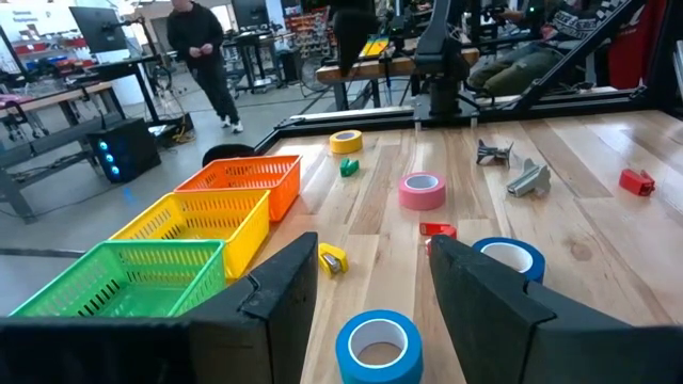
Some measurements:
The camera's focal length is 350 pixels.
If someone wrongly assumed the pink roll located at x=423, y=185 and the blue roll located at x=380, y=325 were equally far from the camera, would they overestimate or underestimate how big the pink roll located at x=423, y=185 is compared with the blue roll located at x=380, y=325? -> underestimate
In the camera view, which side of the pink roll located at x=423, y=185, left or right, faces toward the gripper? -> left
